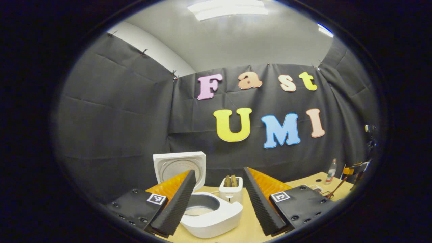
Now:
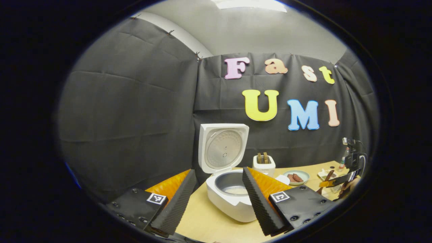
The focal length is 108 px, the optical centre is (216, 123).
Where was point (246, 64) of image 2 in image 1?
[219, 81]
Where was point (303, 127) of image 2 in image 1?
[281, 144]
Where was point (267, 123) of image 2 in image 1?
[240, 143]
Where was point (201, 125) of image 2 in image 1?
[153, 156]
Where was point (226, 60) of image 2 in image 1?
[199, 79]
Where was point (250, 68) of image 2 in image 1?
[222, 85]
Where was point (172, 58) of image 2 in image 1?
[146, 81]
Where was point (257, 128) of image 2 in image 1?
[230, 150]
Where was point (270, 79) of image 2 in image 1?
[243, 95]
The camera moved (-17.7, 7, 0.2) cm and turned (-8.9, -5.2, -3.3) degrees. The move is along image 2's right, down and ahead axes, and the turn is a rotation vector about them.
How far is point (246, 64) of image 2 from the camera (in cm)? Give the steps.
Match in image 1: (219, 81)
Lens distortion: too large to triangulate
Estimated depth ≈ 102.0 cm
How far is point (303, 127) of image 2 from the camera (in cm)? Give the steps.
Match in image 1: (281, 144)
Lens distortion: too large to triangulate
Estimated depth ≈ 75.9 cm
